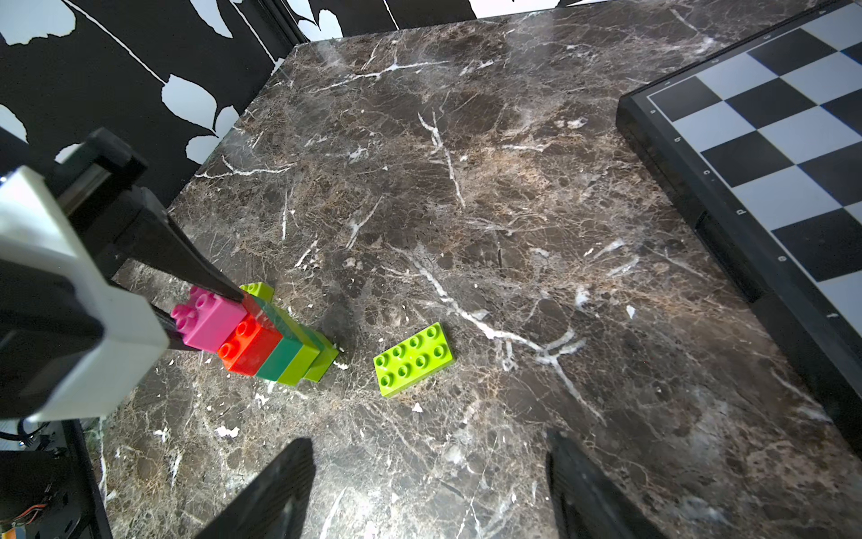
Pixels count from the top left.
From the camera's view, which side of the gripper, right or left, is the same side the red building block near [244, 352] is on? left
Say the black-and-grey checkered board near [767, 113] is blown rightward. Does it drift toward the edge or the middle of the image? the edge
